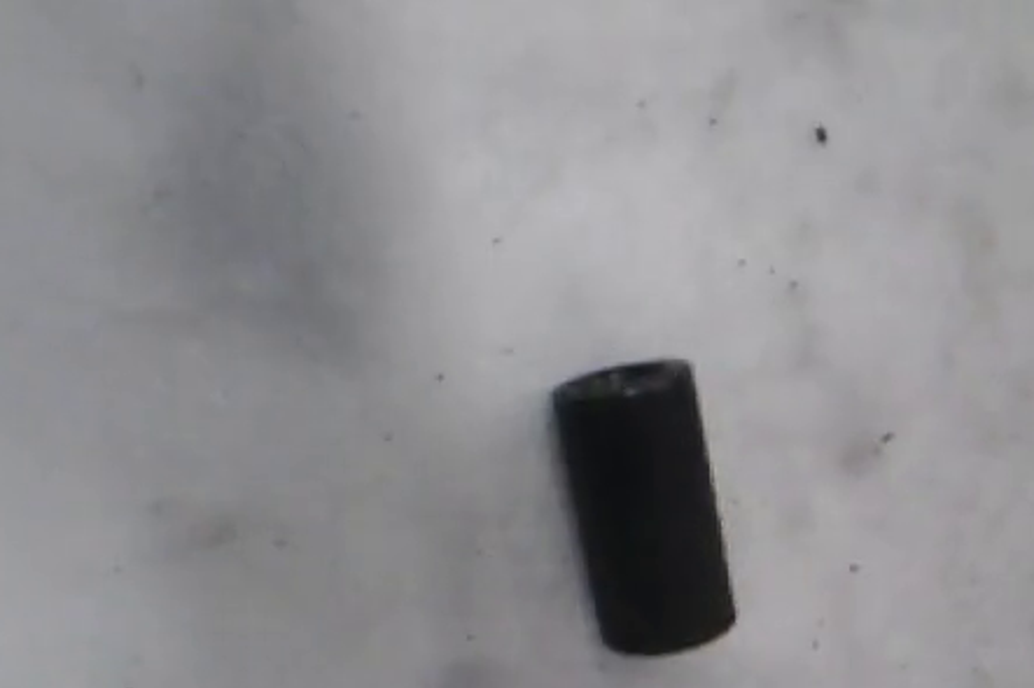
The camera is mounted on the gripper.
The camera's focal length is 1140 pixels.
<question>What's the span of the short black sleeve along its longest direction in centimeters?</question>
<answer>~3.7 cm</answer>
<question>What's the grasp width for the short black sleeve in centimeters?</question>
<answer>~1.8 cm</answer>
